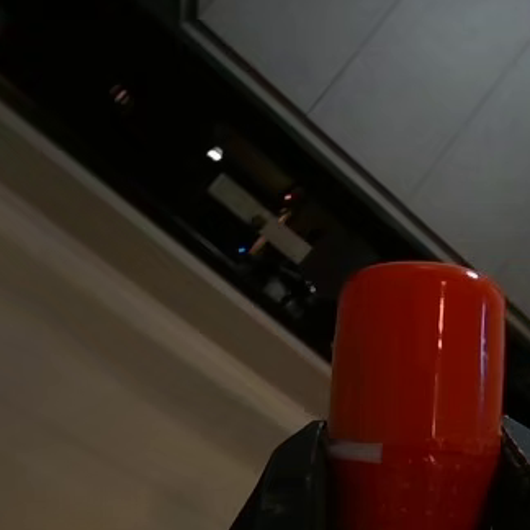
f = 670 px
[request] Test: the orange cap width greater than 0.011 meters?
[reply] Yep
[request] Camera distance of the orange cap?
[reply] About 0.092 meters
